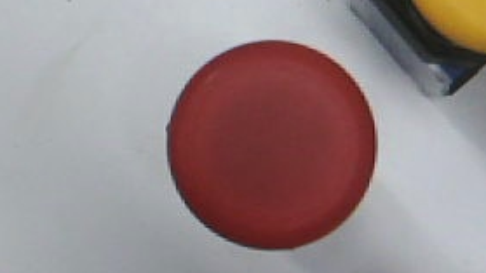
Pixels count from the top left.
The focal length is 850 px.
Input: Quick check: width of the red button @ (x=270, y=131) (inches)? Reply in plain English.
Output: 1.5in
Input: Depth to the red button @ (x=270, y=131), please. Report lengths in inches. Reply in plain English.
Output: The camera is 6.0in from the red button @ (x=270, y=131).
